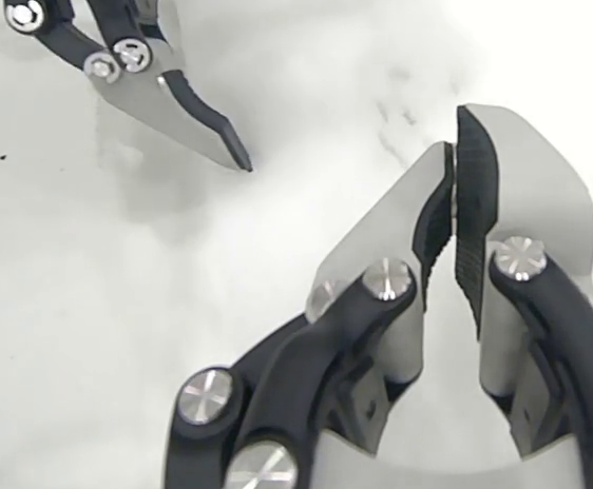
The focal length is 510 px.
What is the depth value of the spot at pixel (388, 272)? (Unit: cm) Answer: Looks like 8.4 centimetres.
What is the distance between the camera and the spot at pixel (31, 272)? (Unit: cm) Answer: 19.3 centimetres or so.
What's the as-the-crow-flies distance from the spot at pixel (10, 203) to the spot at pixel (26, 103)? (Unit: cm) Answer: Approximately 4.1 centimetres.
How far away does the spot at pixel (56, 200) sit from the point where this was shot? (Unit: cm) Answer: It's 19.9 centimetres away.
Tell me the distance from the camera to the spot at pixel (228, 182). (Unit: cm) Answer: 18.6 centimetres, roughly.
